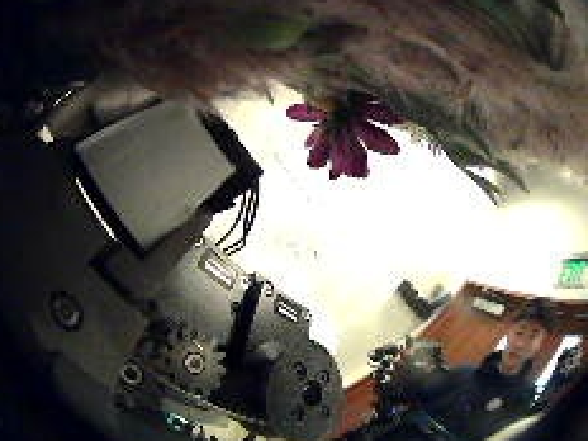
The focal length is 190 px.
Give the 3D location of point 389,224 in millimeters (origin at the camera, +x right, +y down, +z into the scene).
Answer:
(629, 55, 1232)

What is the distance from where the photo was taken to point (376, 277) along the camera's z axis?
4.121ft

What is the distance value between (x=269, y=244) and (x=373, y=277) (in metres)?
0.708

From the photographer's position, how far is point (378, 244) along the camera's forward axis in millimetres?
1238

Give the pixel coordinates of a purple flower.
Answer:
[353,130]

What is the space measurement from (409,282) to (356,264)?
0.430 meters

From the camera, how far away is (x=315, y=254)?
3.976 ft

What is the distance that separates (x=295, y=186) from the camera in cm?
116.8

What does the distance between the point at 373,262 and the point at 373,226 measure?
0.237m

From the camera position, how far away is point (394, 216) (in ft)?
4.035

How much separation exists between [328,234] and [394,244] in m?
0.473

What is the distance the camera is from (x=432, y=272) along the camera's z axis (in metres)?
1.278

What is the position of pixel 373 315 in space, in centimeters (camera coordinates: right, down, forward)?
(51.8, 68.9, 126.3)

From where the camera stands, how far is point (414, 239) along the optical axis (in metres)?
1.258

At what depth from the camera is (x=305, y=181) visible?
1.169m
